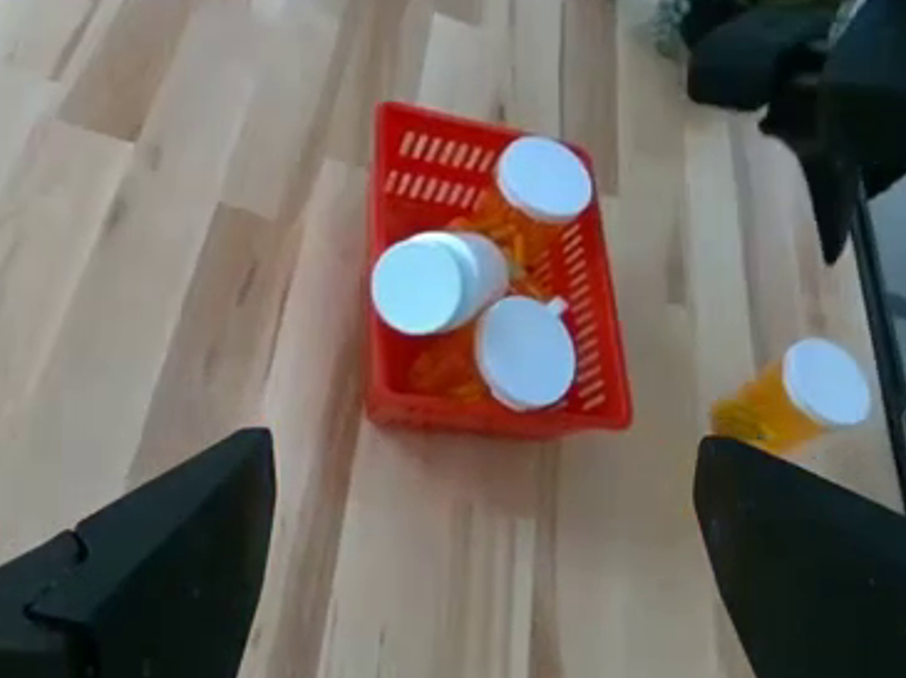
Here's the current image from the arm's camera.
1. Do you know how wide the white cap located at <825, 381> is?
about 4.6 centimeters
